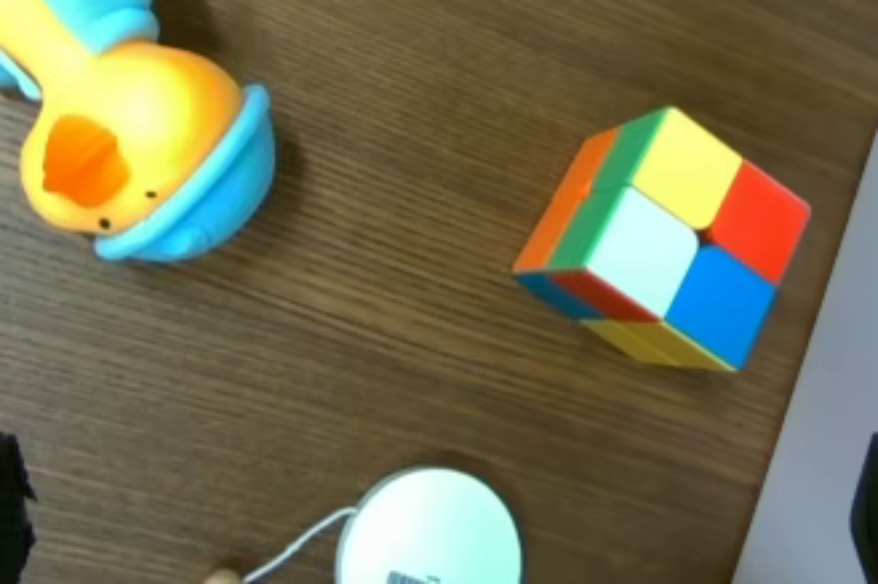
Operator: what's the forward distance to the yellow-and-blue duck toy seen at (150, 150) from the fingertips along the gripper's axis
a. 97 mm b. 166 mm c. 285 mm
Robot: a
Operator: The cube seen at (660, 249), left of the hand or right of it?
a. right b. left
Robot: a
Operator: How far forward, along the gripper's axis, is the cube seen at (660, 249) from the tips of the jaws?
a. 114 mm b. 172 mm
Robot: a
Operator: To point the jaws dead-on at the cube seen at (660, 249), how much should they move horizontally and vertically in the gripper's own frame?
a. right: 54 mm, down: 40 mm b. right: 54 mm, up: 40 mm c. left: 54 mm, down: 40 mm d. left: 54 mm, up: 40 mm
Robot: a
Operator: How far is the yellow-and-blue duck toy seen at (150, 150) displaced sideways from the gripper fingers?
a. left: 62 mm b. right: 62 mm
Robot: a
